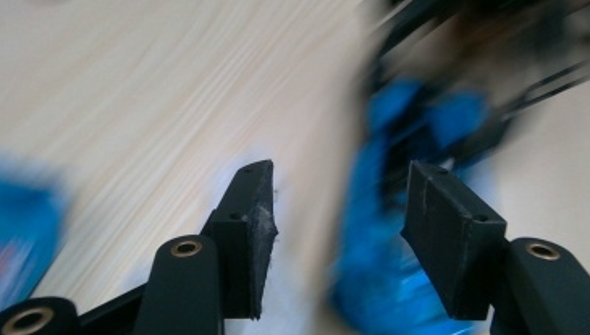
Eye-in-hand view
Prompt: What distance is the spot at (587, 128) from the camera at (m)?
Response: 0.224 m

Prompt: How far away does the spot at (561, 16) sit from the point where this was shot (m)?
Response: 0.171 m

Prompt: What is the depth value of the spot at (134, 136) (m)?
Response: 0.223 m

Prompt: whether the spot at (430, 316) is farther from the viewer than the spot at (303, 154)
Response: no

